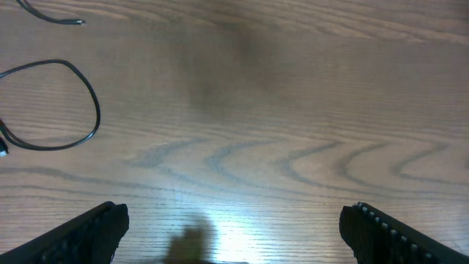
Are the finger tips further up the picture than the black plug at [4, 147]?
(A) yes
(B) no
(B)
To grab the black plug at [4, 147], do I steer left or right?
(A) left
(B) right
(A)
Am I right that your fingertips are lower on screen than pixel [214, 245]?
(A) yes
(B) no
(B)
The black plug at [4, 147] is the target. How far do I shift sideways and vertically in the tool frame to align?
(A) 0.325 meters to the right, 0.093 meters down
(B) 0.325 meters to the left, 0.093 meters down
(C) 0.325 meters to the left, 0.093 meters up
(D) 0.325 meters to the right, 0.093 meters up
(B)
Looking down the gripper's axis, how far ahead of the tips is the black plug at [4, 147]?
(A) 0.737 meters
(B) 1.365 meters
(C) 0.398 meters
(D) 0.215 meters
(D)
